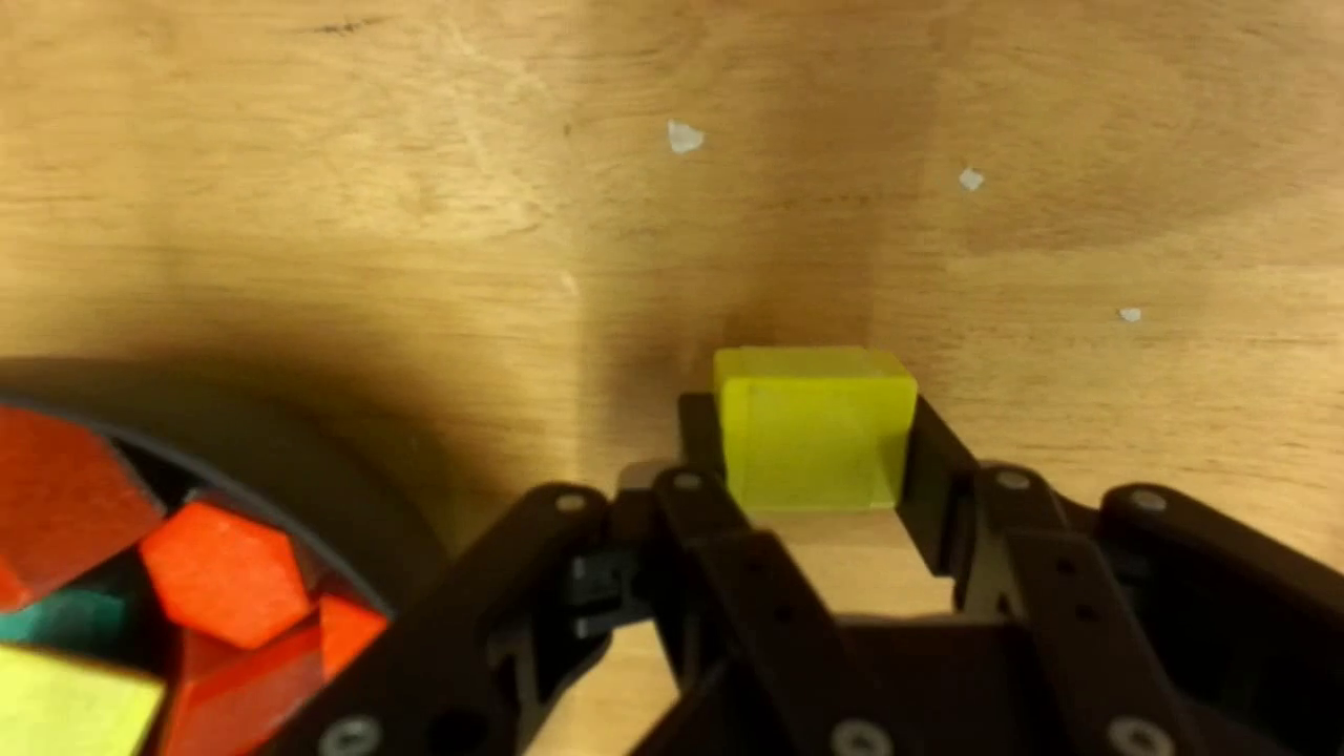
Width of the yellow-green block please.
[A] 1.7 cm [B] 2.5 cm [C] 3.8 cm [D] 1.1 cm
C
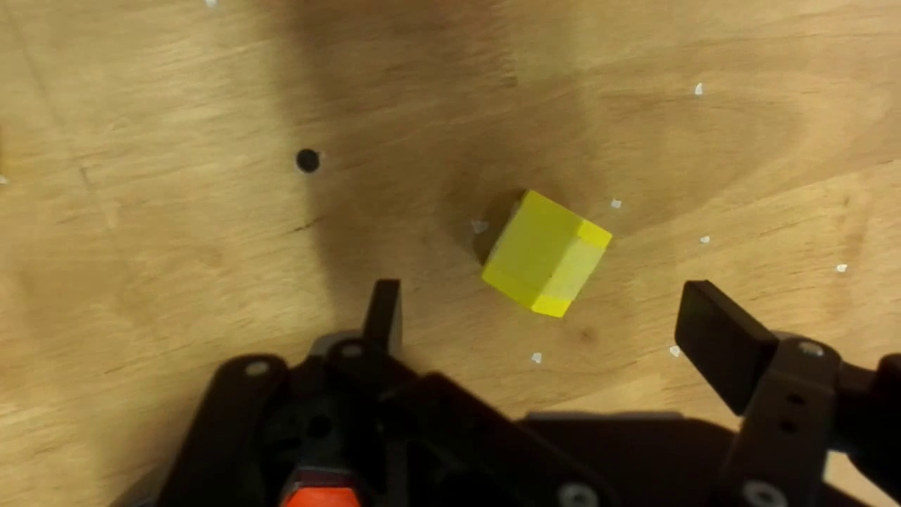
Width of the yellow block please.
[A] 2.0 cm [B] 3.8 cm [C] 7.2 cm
B
